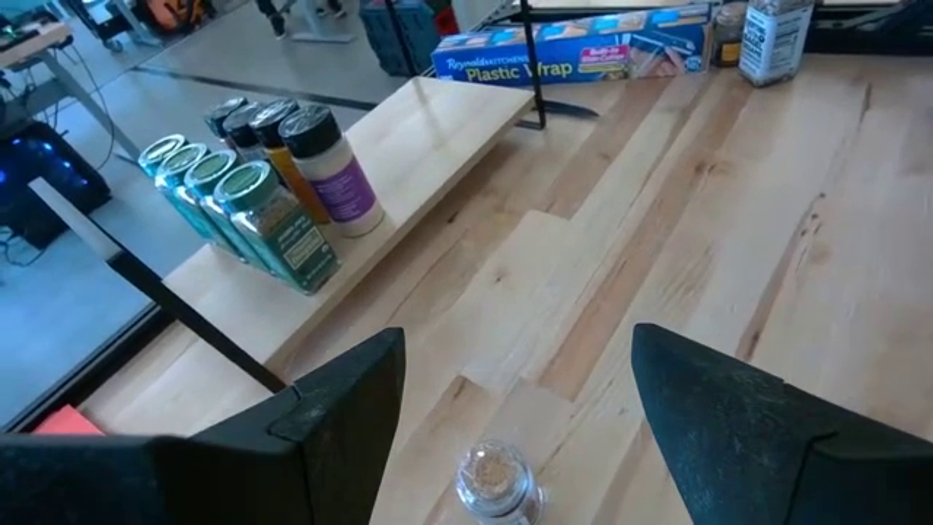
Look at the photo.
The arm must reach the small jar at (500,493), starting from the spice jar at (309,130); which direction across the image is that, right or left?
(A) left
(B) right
B
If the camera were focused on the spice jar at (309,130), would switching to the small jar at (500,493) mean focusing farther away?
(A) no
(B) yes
A
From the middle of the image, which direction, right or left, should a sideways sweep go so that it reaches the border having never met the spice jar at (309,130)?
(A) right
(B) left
A
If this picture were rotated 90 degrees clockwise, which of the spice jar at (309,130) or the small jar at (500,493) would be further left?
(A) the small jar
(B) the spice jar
A
